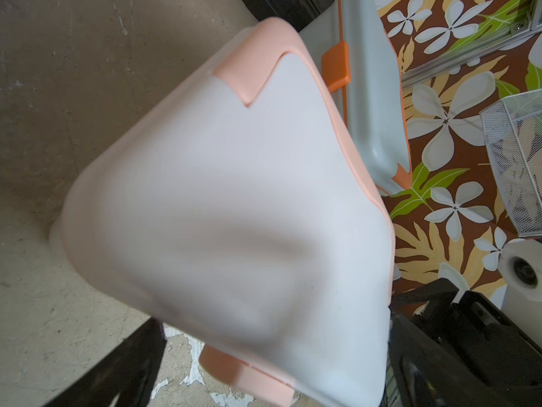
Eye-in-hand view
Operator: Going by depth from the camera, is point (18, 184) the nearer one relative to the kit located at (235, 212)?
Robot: No.
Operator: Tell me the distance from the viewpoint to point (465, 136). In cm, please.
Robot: 60.5 cm.
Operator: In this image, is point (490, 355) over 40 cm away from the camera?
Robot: No.
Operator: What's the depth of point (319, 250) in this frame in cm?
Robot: 11.8 cm.
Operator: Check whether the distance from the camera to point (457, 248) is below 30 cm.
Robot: No.
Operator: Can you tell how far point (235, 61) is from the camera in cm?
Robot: 8.9 cm.
